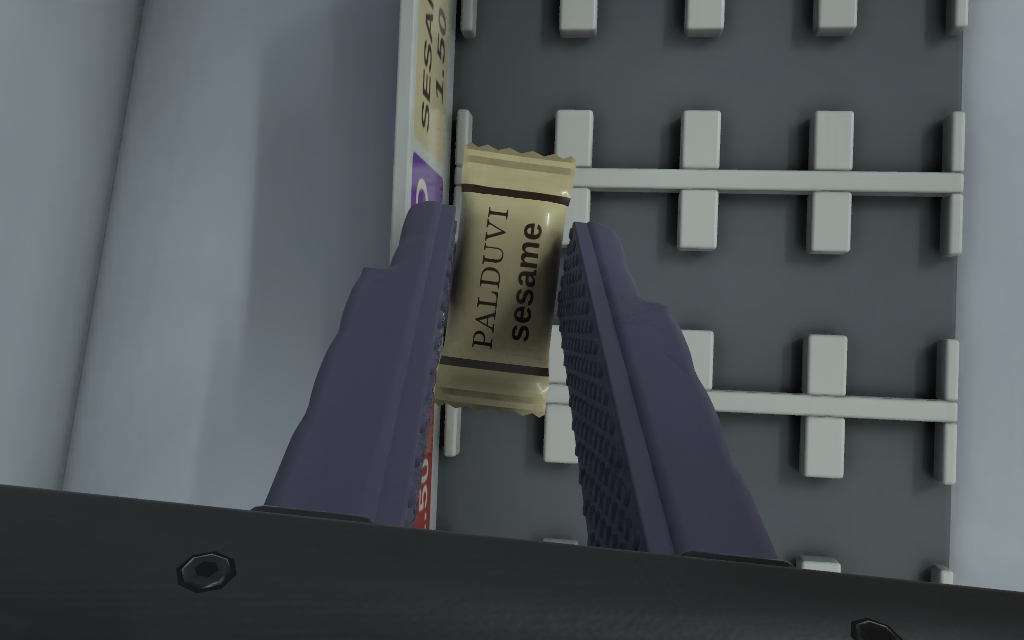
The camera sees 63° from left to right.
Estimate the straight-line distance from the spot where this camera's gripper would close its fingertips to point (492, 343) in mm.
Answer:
22

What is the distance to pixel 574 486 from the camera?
29.8 cm

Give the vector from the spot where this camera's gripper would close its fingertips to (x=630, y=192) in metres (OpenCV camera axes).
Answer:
(0.043, -0.030, 0.091)

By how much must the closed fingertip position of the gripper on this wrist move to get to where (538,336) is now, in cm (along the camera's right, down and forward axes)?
(0.7, 1.9, -0.3)

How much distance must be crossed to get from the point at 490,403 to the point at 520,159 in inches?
2.42

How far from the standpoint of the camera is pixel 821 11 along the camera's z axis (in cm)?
28.4

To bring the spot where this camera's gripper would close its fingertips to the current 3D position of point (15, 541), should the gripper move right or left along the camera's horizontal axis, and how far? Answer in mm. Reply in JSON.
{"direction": "left", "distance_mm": 41}

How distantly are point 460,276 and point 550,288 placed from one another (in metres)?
0.02

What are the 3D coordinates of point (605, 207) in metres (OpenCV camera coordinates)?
(0.033, -0.040, 0.300)

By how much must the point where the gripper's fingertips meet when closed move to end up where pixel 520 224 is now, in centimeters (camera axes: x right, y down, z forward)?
(0.3, -0.8, -0.4)

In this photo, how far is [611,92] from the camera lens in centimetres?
30.0

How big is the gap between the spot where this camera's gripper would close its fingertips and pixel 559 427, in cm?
10.1

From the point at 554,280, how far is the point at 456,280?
0.079ft

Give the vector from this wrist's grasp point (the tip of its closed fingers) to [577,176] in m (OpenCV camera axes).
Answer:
(0.024, -0.035, 0.085)

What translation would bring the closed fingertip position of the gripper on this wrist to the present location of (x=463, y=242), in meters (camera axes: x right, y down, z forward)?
(-0.011, -0.004, -0.003)

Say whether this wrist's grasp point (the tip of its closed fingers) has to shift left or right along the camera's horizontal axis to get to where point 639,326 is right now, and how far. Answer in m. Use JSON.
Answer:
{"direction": "right", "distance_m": 0.024}

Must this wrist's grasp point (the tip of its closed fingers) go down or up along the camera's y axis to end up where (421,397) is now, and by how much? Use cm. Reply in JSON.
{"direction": "down", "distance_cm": 2.7}

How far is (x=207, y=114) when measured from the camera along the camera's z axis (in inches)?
12.90

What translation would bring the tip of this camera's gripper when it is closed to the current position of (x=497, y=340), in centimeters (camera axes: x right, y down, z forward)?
(-0.3, 2.0, -0.5)

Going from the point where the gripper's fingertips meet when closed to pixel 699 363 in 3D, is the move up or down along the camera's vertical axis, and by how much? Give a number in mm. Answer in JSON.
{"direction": "down", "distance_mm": 30}
